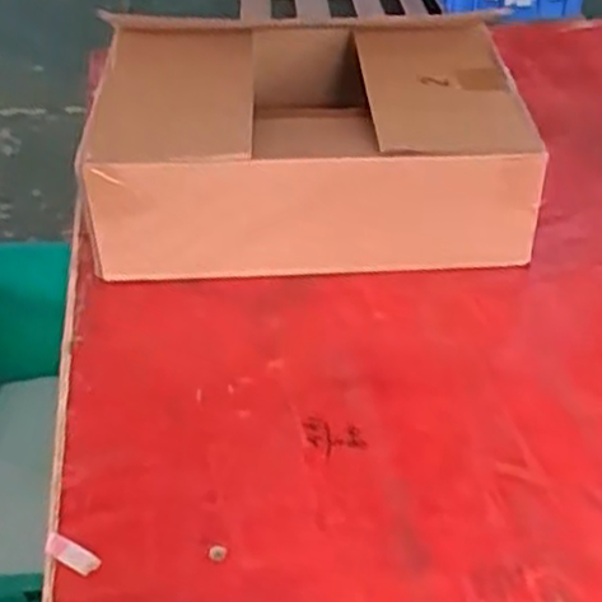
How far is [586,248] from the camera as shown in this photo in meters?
0.75

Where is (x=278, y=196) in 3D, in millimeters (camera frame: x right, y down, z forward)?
(-17, -78, 687)

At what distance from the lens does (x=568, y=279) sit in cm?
72.0

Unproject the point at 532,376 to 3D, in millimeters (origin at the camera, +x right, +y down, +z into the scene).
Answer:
(162, 52, 641)

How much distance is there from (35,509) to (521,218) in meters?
0.78

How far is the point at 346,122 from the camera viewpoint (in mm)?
731

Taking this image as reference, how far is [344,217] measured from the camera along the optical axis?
0.70 meters

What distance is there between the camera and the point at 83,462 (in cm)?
59.0

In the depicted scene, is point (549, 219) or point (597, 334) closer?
point (597, 334)

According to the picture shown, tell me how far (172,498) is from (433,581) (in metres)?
0.16

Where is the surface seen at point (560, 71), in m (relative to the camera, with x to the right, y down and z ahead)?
(0.287, -0.253, 1.001)

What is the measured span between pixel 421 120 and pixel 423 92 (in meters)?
0.03

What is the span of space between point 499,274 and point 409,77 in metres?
0.19

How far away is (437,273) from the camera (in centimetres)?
72.7

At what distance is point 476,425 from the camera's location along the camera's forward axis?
602mm

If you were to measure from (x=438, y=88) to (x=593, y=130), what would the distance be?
235mm

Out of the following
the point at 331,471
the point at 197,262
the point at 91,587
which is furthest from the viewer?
the point at 197,262

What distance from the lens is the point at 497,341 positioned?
0.68m

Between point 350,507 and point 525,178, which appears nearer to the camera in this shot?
point 350,507

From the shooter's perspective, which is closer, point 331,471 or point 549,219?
point 331,471

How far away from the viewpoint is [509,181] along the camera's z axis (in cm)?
68.0

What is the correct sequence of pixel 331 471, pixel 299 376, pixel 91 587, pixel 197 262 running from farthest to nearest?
pixel 197 262 → pixel 299 376 → pixel 331 471 → pixel 91 587

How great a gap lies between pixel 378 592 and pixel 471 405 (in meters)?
0.16
